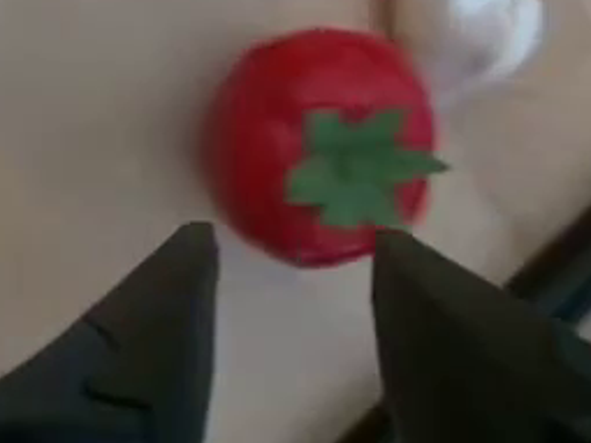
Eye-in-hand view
[request] After the wrist spins the camera half a turn around its viewing axis, where would the garlic bulb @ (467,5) be relative to the red fruit @ (316,144): right or left?
[reply] left
[request] Answer true or false: the red fruit @ (316,144) is to the left of the garlic bulb.
[reply] true
[request] Suppose you tipped the photo onto its side so its top edge faced right. Which of the red fruit @ (316,144) or the garlic bulb would sit nearer the right edge?
[reply] the garlic bulb
